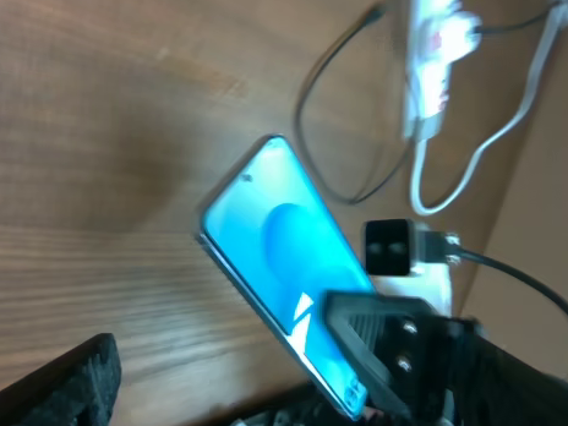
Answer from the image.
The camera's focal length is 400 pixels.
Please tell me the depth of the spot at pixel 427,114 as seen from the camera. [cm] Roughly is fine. 50 centimetres.
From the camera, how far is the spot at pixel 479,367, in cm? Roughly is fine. 8 centimetres.
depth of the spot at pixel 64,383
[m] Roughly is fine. 0.07 metres.
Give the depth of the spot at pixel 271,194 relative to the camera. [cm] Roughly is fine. 18 centimetres.
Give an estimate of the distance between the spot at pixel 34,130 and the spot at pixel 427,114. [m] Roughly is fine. 0.43 metres.
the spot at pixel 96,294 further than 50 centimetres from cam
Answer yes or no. No.
